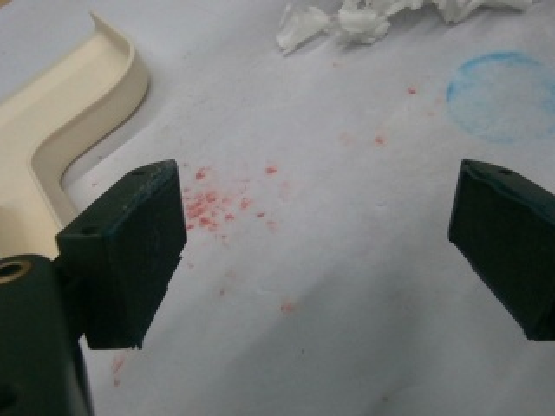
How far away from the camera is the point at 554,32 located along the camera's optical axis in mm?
151

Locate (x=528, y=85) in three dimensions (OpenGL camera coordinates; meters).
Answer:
(0.099, 0.048, -0.142)

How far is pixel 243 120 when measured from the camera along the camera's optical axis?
17.7 cm

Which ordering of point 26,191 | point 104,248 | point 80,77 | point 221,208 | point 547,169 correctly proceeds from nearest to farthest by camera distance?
point 104,248, point 547,169, point 221,208, point 26,191, point 80,77

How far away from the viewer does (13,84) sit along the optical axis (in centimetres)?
25.9

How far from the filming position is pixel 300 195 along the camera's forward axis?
14.7cm

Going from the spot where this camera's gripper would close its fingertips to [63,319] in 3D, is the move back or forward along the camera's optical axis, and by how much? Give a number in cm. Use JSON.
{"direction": "back", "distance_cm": 4.6}

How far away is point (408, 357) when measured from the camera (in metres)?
0.107

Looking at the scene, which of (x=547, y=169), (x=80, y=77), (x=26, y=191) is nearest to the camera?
(x=547, y=169)

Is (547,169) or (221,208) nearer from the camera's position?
(547,169)

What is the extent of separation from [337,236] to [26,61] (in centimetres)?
26.4

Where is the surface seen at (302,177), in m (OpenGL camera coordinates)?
(0.010, 0.012, -0.151)

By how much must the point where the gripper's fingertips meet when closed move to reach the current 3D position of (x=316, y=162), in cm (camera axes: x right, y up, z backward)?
(0.5, 1.4, -4.5)

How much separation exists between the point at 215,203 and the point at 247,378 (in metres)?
0.069

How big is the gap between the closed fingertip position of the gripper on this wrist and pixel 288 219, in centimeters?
3.7

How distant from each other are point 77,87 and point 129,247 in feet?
0.630

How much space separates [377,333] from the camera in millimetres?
113

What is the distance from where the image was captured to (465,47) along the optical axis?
0.161m

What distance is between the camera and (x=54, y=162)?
18.4 cm

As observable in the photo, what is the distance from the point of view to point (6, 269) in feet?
0.243

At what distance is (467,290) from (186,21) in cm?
22.3

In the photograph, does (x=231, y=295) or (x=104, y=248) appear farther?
(x=231, y=295)

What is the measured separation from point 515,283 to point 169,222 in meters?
0.082

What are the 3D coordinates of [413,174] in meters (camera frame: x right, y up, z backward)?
(0.050, 0.013, -0.137)

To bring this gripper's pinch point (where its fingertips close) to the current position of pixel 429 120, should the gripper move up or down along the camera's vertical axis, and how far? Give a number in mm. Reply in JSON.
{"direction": "up", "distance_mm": 30}

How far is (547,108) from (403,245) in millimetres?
78

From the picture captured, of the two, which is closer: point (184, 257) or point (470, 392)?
point (470, 392)
